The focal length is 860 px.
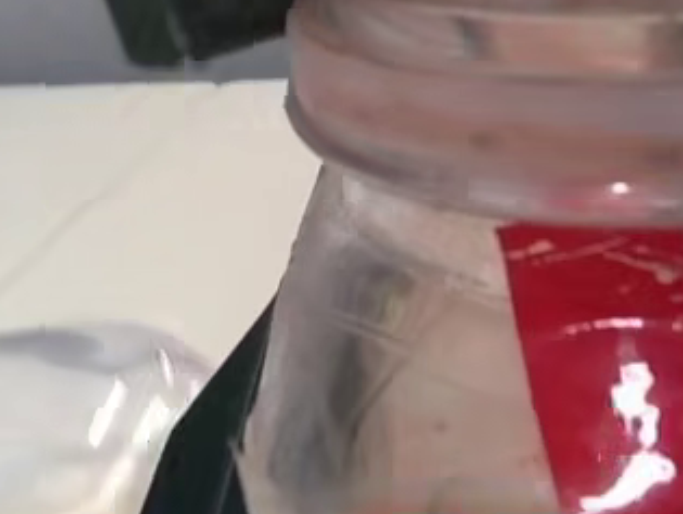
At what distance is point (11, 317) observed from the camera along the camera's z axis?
1.286 ft

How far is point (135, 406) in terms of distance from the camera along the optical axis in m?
0.322

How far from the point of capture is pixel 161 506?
69mm

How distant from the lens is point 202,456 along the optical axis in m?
0.070

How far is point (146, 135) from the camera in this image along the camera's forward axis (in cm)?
56.6
